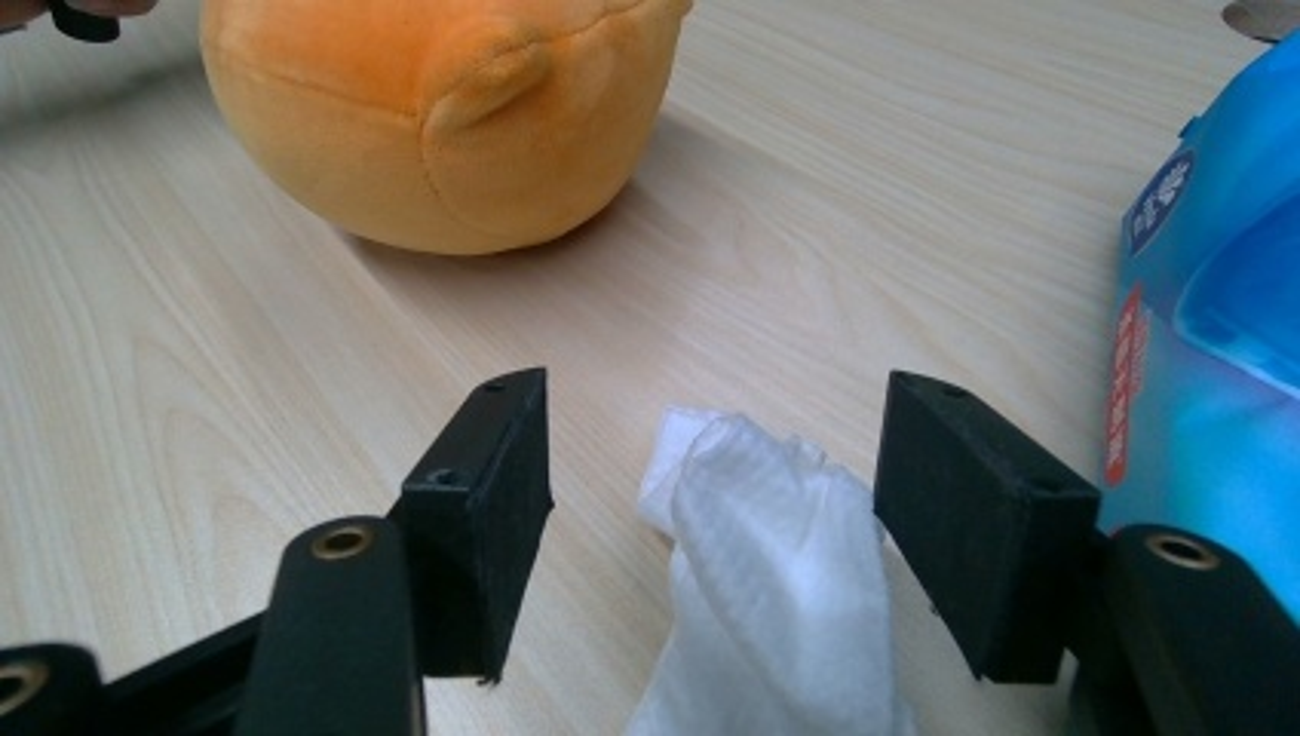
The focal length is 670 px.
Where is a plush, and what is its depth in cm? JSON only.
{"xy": [446, 118], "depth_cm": 16.5}
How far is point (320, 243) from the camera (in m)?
0.248
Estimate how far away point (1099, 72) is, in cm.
28.2
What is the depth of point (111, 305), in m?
0.236
